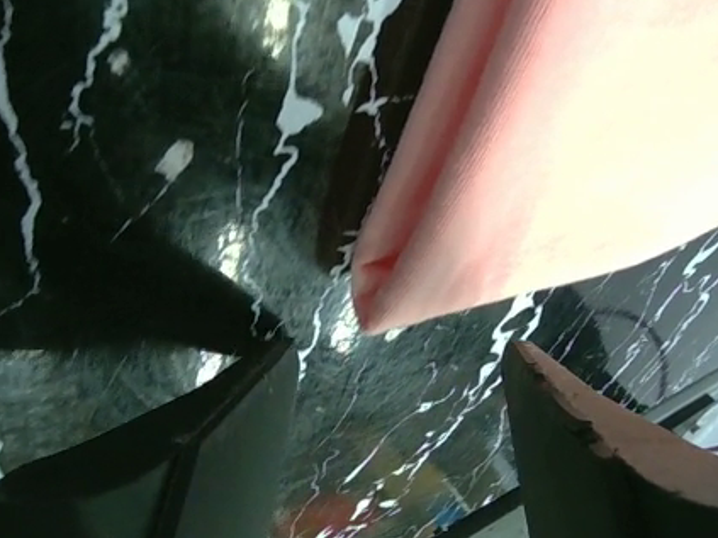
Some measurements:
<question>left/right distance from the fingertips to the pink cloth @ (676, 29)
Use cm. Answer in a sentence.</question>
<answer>Seen from the wrist camera, the pink cloth @ (676, 29) is offset from the fingertips by 5.6 centimetres to the right.</answer>
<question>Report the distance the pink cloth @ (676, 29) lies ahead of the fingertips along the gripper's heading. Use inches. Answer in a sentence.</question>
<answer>Moving straight along its axis, the tool tip reaches the level of the pink cloth @ (676, 29) after 1.5 inches.</answer>
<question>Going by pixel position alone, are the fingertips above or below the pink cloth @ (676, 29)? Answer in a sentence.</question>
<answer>In the frame, the fingertips are below the pink cloth @ (676, 29).</answer>
